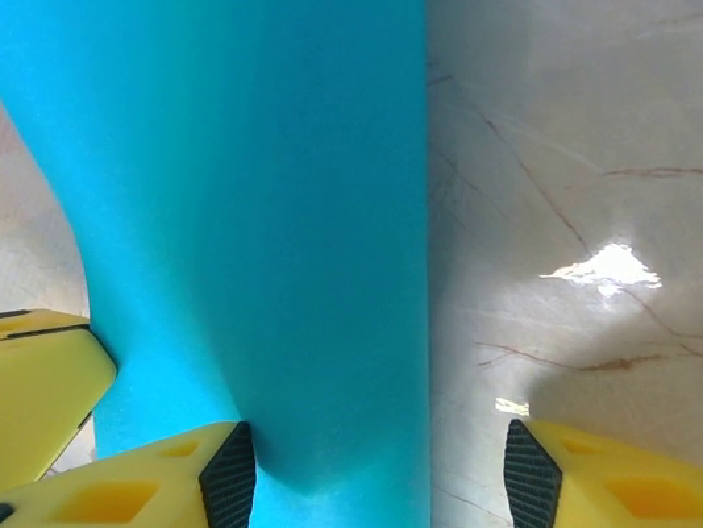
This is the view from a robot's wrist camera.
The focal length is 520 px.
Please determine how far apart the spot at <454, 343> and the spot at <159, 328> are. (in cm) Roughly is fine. 6 cm
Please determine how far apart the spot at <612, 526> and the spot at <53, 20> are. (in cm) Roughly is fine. 11 cm
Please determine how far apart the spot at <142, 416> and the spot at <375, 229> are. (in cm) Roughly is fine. 9 cm
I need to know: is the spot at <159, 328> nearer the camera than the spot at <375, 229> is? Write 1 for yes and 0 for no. 0
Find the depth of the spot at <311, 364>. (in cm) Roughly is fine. 9 cm
